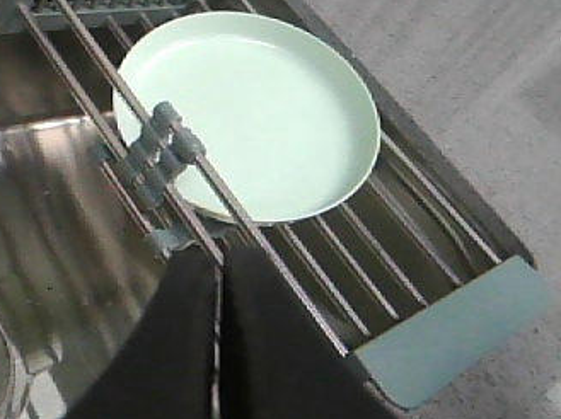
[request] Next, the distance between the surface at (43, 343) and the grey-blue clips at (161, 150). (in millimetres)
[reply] Approx. 164 mm
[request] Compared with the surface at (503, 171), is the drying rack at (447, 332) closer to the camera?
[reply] Yes
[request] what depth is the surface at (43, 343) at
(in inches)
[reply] Approx. 22.1 in
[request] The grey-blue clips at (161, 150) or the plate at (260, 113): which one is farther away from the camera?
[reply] The plate
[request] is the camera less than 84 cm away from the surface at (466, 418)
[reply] Yes
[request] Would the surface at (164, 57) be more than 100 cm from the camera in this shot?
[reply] No
